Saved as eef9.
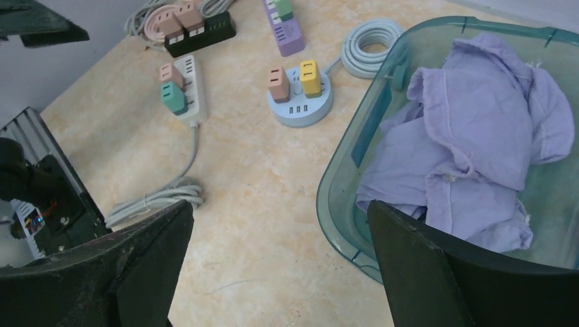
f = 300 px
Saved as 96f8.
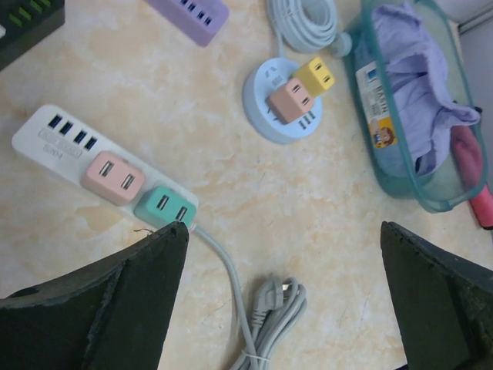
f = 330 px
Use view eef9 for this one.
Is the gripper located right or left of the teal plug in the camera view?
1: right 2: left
1
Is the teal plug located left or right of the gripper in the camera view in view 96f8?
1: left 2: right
1
